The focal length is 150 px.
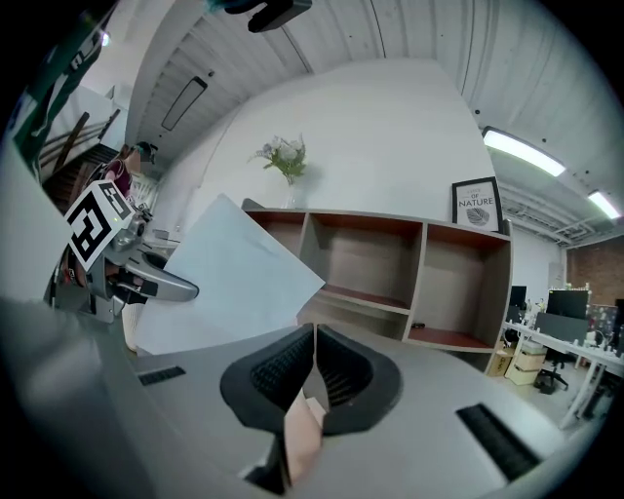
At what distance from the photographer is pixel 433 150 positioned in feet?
1.406

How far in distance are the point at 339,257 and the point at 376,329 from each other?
0.878 ft

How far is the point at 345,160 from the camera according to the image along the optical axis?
1.883 ft

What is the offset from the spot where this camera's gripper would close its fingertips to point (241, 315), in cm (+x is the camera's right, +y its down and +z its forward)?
(-10.7, 5.0, 10.0)

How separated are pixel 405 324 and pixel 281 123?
126.1 cm

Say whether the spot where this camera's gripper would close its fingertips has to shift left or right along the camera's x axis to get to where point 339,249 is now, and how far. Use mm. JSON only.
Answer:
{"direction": "right", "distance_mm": 100}

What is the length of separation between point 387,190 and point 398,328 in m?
0.457

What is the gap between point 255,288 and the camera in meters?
0.216

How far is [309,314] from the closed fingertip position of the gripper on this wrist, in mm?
438

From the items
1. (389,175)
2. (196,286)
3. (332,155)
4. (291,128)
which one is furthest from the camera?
(291,128)

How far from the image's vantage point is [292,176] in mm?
560

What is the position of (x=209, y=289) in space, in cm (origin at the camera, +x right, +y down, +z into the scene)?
(-15.1, 5.8, 18.3)

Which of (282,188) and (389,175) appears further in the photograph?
(282,188)

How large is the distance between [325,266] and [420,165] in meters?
0.541

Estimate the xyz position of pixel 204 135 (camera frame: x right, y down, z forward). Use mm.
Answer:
(-1714, -1792, 1639)

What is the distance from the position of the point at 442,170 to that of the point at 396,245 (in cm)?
36.0

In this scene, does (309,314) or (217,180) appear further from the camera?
(217,180)

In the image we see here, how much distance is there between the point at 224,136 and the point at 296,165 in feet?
4.589

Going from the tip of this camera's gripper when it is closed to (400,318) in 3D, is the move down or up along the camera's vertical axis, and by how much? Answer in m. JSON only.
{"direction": "down", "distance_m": 0.137}

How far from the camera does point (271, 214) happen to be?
1.770 ft

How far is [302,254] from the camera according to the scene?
438mm

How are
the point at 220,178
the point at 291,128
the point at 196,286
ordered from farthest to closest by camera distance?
the point at 220,178, the point at 291,128, the point at 196,286

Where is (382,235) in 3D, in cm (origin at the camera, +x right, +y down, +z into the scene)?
(23.1, -4.9, 46.5)

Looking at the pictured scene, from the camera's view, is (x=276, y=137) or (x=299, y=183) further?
(x=299, y=183)

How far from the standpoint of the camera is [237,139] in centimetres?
103.7

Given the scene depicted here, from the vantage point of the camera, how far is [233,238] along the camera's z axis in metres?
0.195

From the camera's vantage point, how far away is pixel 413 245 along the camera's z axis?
376 mm
